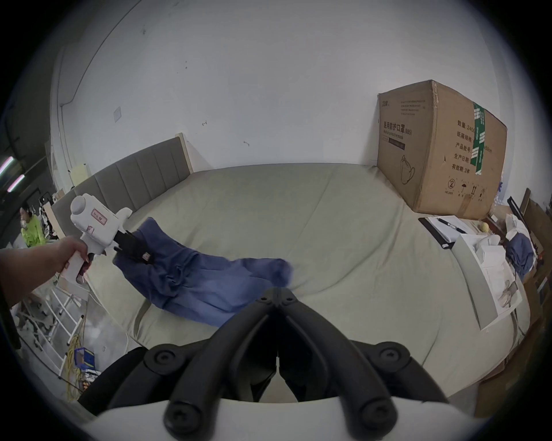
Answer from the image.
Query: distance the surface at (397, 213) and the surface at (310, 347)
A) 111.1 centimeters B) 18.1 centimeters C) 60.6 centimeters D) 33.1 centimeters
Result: C
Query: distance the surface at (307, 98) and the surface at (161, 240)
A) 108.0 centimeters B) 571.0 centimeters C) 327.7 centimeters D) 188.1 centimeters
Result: A
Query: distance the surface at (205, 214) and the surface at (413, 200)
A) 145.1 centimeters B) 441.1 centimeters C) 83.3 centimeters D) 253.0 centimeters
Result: C
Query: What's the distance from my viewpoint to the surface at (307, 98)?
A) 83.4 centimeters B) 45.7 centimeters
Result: A
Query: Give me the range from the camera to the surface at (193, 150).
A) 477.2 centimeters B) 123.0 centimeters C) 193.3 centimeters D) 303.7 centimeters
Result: B
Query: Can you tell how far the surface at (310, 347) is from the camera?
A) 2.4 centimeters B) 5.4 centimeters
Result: B
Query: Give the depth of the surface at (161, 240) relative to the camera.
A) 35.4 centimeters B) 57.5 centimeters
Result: A
